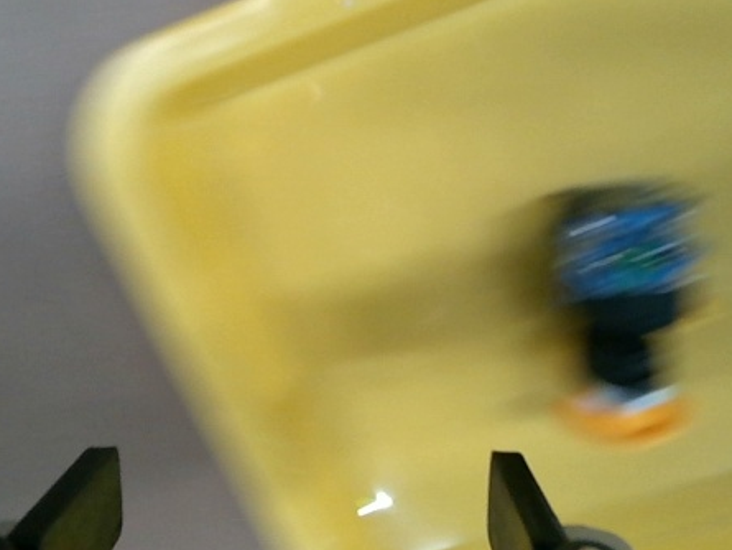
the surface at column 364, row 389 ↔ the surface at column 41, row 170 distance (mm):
134
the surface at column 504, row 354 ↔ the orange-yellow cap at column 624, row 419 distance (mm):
44
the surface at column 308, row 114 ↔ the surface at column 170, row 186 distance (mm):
48
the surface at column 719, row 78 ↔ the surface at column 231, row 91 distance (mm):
147
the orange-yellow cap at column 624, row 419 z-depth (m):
0.206
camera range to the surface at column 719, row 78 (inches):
7.5
